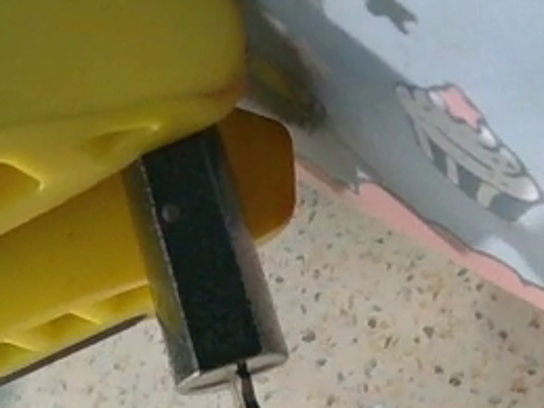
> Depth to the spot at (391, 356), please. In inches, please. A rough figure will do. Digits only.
7
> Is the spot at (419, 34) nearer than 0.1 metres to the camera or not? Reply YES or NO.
YES
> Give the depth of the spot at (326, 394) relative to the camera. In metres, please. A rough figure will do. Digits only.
0.19
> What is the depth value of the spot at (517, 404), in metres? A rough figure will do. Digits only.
0.15
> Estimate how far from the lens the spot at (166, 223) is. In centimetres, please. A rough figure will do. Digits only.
8
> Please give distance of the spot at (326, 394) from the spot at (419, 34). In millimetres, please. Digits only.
142
